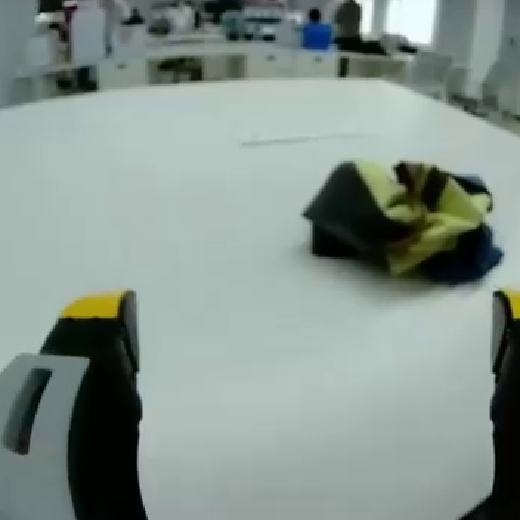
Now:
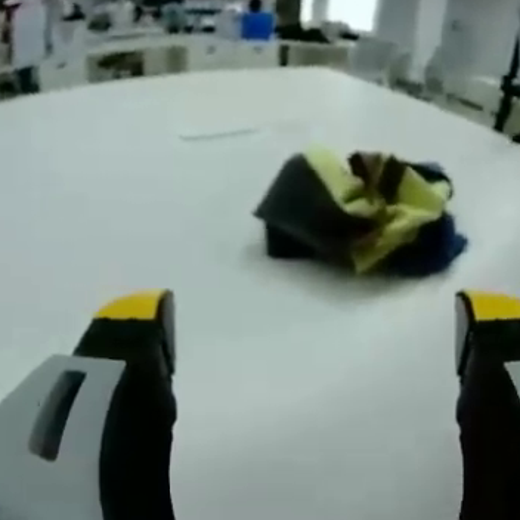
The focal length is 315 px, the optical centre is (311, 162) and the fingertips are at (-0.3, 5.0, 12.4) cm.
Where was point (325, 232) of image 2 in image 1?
[368, 235]
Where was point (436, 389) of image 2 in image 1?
[459, 391]
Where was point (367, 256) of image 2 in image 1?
[405, 260]
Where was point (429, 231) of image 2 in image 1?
[467, 240]
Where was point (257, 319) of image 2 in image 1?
[296, 312]
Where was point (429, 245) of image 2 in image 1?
[464, 255]
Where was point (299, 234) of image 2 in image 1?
[343, 235]
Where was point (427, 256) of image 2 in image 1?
[462, 265]
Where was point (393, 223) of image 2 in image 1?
[431, 230]
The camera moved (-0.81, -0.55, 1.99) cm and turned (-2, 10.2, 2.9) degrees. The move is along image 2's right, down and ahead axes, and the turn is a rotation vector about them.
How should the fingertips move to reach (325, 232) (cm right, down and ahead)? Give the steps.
Same point in image 1: (368, 235)
Lens distortion: too large to triangulate
Depth by eye: about 25.5 cm
Right of the camera = (x - centre x) * depth / focal length = (325 - 311) * 25.5 / 315 = 1.1 cm
Down from the camera = (y - centre y) * depth / focal length = (232 - 162) * 25.5 / 315 = 5.7 cm
Offset = (right, down, depth) - fingertips = (1.1, 5.7, 25.5) - (-0.3, 5.0, 12.4) = (1.4, 0.7, 13.1) cm
If I closed now, would that point be between the fingertips? no
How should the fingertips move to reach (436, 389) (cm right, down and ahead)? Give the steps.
Same point in image 1: (459, 391)
Lens distortion: too large to triangulate
Depth by eye: about 16.1 cm
Right of the camera: about 8.6 cm
Down from the camera: about 15.6 cm
Offset = (right, down, depth) - fingertips = (8.6, 15.6, 16.1) - (-0.3, 5.0, 12.4) = (8.9, 10.6, 3.7) cm
If I closed now, would that point be between the fingertips? no
